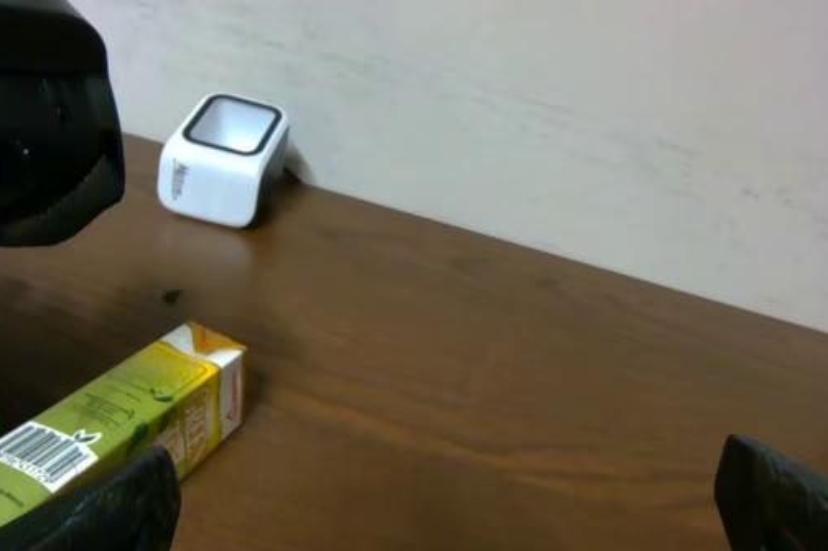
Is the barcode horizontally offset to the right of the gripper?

No.

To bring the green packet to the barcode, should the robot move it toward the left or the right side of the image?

left

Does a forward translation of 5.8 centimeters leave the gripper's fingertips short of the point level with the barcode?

Yes.

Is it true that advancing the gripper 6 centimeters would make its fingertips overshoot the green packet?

No.

